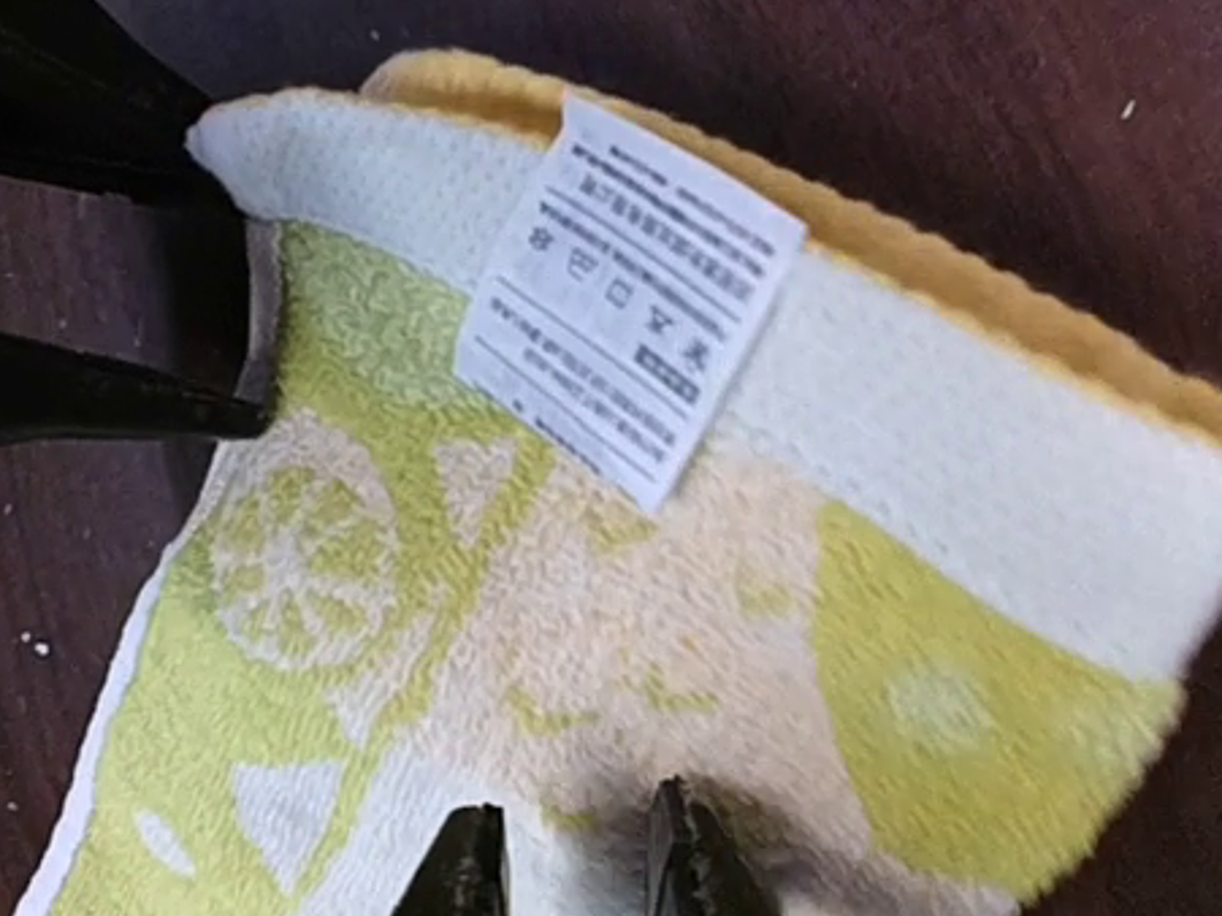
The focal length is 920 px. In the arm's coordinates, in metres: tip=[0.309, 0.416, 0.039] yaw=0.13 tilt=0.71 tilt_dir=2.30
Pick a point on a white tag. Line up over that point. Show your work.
White tag: at (638, 266)
Spot straight below the gripper: (612, 821)
Gap right in the picture ≈ 0.009 m
Gap up in the picture ≈ 0.063 m
Picture right, in the arm's axes = (cos(yaw), sin(yaw)) = (cos(0.13), sin(0.13)) = (0.992, 0.130)
Picture up, in the arm's axes = (-sin(yaw), cos(yaw)) = (-0.130, 0.992)
Move = gap right · picture right + gap up · picture up = 0.009 · (0.992, 0.130) + 0.063 · (-0.130, 0.992) = (0.001, 0.064) m
Goal = tip + move = (0.309, 0.416) + (0.001, 0.064) = (0.310, 0.480) m
Length of the move = √(0.001² + 0.064²) = 0.064 m
Lined up before moving (within 0.02 m)? 0.064 ≥ 0.02, so no
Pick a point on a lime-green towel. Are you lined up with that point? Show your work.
Lime-green towel: at (957, 535)
Spot straight below the gripper: (612, 821)
Gap right in the picture ≈ 0.041 m
Gap up in the picture ≈ 0.035 m
Picture right, in the arm's axes = (cos(yaw), sin(yaw)) = (cos(0.13), sin(0.13)) = (0.992, 0.130)
Picture up, in the arm's axes = (-sin(yaw), cos(yaw)) = (-0.130, 0.992)
Move = gap right · picture right + gap up · picture up = 0.041 · (0.992, 0.130) + 0.035 · (-0.130, 0.992) = (0.036, 0.040) m
Goal = tip + move = (0.309, 0.416) + (0.036, 0.040) = (0.345, 0.456) m
Length of the move = √(0.036² + 0.040²) = 0.054 m
Lined up (within 0.02 m)? 0.054 ≥ 0.02, so no
